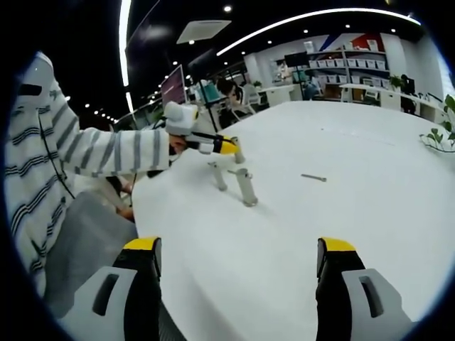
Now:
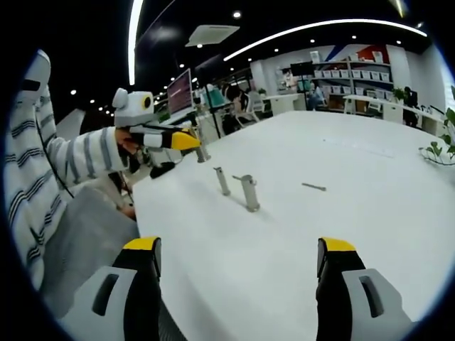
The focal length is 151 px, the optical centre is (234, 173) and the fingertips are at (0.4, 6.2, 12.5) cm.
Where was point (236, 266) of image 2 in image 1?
[236, 264]
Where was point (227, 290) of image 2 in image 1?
[228, 288]
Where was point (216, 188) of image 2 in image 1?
[212, 184]
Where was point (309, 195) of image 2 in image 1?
[308, 186]
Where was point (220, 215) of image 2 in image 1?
[217, 212]
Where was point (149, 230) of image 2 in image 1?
[148, 231]
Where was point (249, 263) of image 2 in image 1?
[248, 261]
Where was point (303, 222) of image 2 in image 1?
[302, 215]
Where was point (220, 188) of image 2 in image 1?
[216, 184]
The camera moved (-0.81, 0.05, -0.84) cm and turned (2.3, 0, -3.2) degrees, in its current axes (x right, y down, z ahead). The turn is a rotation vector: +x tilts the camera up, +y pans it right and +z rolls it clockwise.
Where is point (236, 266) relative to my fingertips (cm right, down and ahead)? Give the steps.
Same point in image 1: (236, 264)
Lens distortion: too large to triangulate
Depth ≈ 17.3 cm
Right of the camera ≈ 0.2 cm
Down from the camera ≈ 12.3 cm
From the fingertips = (right, down, depth) − fingertips = (0.2, 12.3, 17.3) − (0.4, 6.2, 12.5) = (-0.2, 6.1, 4.8) cm
Would closing now pinch that exact spot? no
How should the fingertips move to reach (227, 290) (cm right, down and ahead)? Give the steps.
Same point in image 1: (228, 288)
Lens distortion: too large to triangulate
Depth ≈ 14.4 cm
Right of the camera ≈ -1.0 cm
Down from the camera ≈ 14.2 cm
From the fingertips = (right, down, depth) − fingertips = (-1.0, 14.2, 14.4) − (0.4, 6.2, 12.5) = (-1.4, 8.0, 1.9) cm
Would closing now pinch that exact spot? no
